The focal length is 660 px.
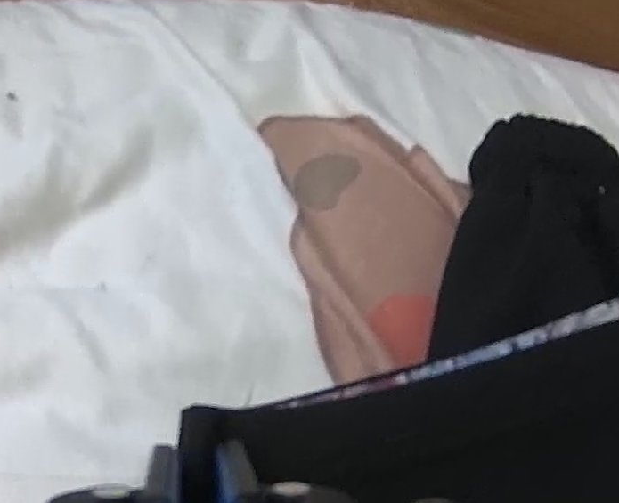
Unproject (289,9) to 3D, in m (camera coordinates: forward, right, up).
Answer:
(0.284, -0.006, 0.109)

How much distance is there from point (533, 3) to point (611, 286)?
0.231m

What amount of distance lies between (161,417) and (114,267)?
0.158 feet

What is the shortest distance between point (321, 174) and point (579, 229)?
90 millimetres

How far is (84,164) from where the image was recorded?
201mm

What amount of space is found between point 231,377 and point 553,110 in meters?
0.222

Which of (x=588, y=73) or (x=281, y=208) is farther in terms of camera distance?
(x=588, y=73)

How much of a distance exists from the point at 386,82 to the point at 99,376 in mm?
175

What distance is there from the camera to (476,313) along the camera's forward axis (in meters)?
0.189

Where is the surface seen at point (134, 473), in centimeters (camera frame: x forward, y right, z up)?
(15.0, -4.2, -5.4)

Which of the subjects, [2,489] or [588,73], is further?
[588,73]

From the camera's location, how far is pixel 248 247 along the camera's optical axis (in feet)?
0.659

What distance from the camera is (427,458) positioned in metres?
0.155

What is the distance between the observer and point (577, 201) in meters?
0.215

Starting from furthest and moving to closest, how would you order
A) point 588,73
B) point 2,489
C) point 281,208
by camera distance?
point 588,73, point 281,208, point 2,489

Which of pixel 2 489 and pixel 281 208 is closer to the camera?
pixel 2 489

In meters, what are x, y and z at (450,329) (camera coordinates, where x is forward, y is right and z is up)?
(0.190, 0.041, -0.022)

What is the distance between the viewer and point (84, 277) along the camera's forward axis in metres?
0.180

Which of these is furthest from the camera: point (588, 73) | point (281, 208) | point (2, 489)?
point (588, 73)

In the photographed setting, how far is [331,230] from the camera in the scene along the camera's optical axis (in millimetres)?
213

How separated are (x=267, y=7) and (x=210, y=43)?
0.045 metres

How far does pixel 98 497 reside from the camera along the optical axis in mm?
92

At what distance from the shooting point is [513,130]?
23.2cm
